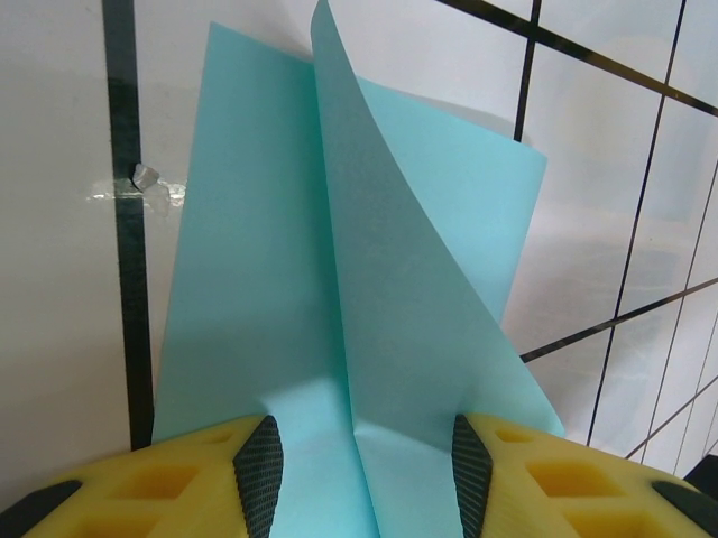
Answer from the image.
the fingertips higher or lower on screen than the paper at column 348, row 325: lower
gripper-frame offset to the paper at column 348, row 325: left: 0.3 centimetres, up: 2.5 centimetres and forward: 0.4 centimetres
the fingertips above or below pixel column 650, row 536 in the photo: above
